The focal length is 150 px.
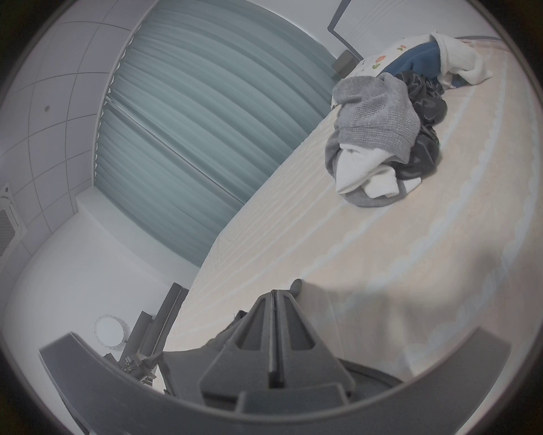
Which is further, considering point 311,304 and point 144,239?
point 144,239

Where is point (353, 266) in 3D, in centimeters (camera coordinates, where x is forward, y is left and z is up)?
(15.9, -10.0, -5.8)

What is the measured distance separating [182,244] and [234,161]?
159.9 cm

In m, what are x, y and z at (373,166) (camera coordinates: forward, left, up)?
(0.144, -0.119, 0.059)

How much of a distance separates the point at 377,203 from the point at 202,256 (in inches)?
98.46

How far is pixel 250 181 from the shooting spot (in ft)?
4.976

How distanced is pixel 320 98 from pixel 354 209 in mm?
1422

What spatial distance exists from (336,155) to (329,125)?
58.1 centimetres

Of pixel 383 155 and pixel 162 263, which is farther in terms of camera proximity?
pixel 162 263

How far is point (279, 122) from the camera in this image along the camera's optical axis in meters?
1.210

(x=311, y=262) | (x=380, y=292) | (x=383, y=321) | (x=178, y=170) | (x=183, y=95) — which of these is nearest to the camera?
(x=383, y=321)

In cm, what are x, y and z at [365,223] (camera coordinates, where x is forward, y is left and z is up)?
(18.1, -12.9, -0.8)

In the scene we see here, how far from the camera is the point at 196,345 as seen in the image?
0.345 meters

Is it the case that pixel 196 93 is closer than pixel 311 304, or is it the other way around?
pixel 311 304

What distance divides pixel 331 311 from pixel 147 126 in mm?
2102

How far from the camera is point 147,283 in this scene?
1.711 meters

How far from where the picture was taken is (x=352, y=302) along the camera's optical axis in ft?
0.432

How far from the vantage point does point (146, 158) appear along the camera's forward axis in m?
1.369

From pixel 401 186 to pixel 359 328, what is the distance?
6.59 inches

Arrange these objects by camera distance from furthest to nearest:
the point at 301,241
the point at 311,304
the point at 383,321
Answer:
1. the point at 301,241
2. the point at 311,304
3. the point at 383,321

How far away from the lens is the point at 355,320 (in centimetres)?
11.5

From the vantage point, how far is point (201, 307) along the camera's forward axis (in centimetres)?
53.7

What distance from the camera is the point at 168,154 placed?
1373 millimetres
